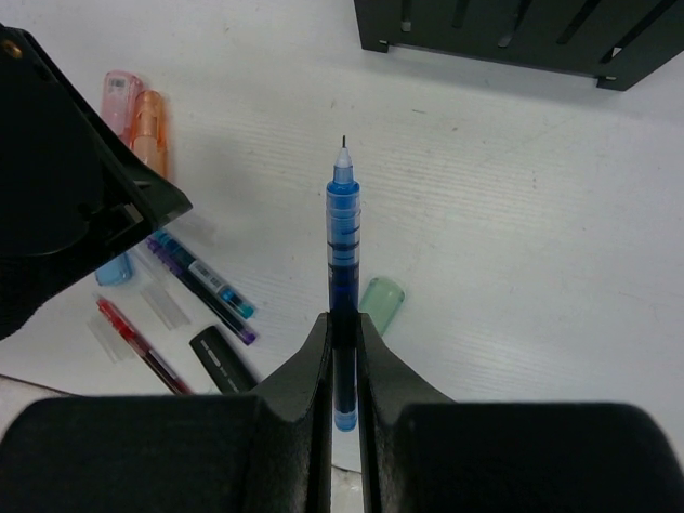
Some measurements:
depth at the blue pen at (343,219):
12cm.
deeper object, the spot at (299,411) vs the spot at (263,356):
The spot at (263,356).
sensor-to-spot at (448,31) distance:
27cm.
